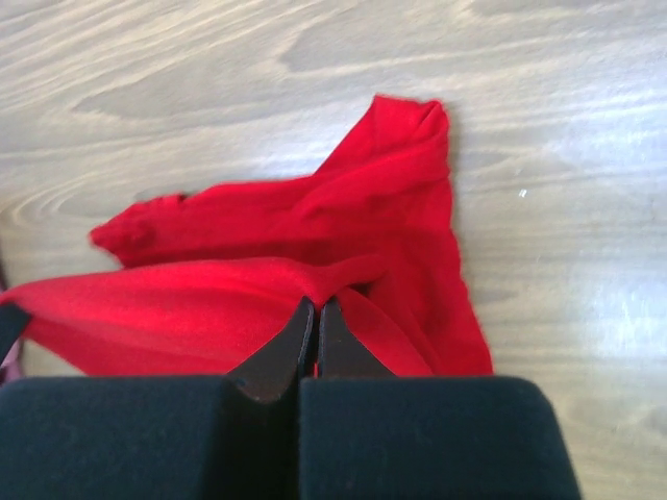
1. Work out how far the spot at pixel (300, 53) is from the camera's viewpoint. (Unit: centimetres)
23.6 centimetres.
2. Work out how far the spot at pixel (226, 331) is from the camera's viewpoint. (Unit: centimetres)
17.7 centimetres.
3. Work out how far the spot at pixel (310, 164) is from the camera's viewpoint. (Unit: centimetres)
24.8 centimetres.
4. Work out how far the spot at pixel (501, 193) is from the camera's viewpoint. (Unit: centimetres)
20.9 centimetres.
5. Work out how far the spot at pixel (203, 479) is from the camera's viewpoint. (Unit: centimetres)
3.1 centimetres.
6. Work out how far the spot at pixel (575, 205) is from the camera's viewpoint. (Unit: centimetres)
19.7 centimetres.
